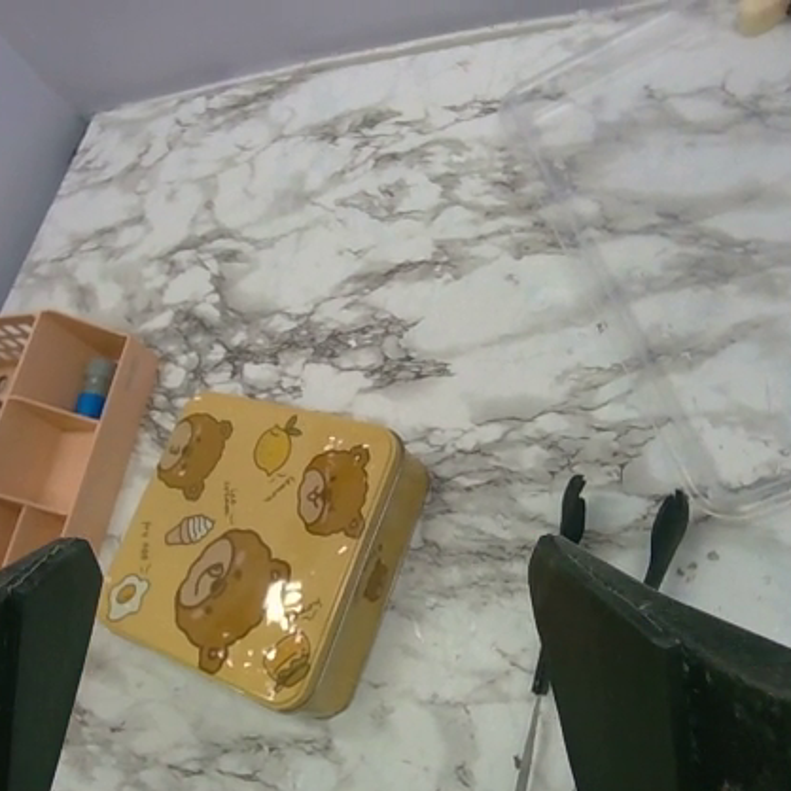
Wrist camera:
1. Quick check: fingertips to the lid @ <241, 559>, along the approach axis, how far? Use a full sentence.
In the gripper's forward direction, the gap from the tips to the lid @ <241, 559> measures 17.6 cm.
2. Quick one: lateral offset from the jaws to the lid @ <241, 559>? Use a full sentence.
For the fingers to line up with the lid @ <241, 559>, the hand should shift 5.7 cm to the left.
